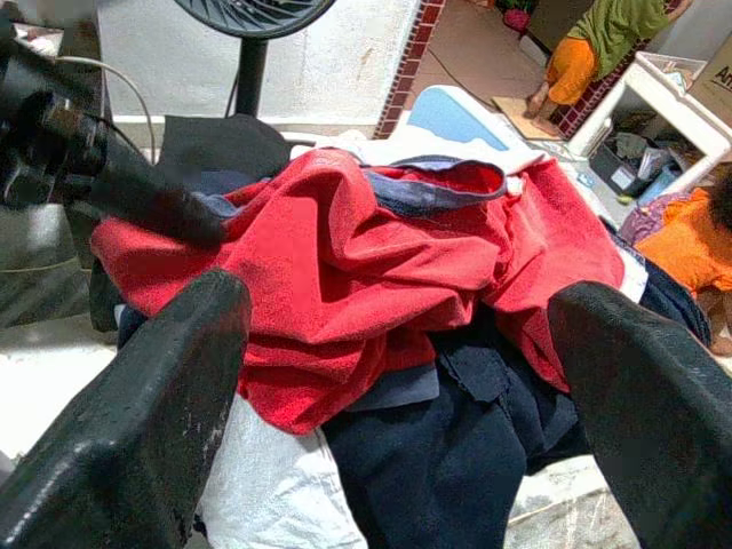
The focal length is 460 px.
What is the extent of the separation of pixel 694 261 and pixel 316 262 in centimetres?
117.3

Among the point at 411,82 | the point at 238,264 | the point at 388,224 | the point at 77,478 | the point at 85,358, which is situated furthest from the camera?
the point at 411,82

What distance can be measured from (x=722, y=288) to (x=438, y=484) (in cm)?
111.9

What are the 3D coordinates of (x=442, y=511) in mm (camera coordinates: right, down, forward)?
(47, 149, 283)

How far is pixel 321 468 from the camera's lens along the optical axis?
255mm

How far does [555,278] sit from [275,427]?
0.660 ft

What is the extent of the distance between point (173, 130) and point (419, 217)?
29.0cm

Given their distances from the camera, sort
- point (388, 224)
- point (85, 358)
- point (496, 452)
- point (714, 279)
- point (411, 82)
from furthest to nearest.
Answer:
point (411, 82), point (714, 279), point (85, 358), point (496, 452), point (388, 224)

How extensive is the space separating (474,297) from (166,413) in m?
0.226

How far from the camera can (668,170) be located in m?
1.489

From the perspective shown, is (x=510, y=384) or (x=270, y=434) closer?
(x=270, y=434)

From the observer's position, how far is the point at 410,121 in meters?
0.549

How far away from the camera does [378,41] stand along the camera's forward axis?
1.189 m

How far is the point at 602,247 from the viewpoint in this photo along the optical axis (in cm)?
34.1

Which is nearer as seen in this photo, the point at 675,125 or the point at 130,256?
the point at 130,256

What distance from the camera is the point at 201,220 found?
22.8 cm

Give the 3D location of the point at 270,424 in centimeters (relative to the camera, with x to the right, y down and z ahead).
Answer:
(-5.0, 7.9, 23.6)

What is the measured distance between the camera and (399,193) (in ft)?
0.815

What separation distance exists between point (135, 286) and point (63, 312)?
0.775m

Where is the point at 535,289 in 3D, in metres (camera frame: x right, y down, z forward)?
(0.108, 0.011, 0.292)

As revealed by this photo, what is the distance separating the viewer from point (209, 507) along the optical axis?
0.855ft

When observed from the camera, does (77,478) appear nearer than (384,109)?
Yes

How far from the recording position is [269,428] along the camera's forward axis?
0.844ft
